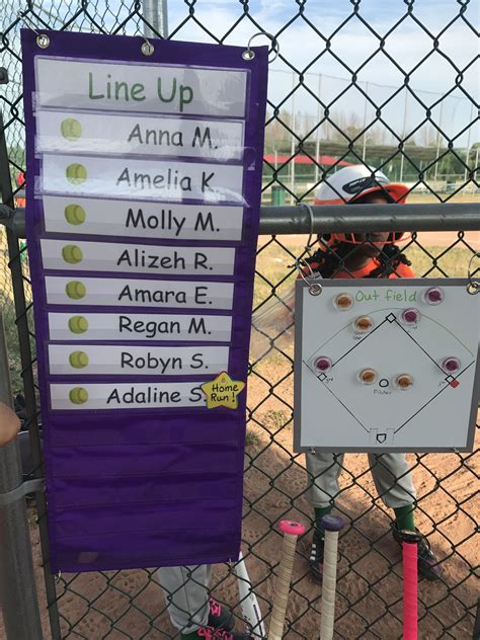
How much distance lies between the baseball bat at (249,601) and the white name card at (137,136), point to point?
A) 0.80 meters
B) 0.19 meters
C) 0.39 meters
A)
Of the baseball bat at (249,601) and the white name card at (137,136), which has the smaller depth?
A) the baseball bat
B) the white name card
B)
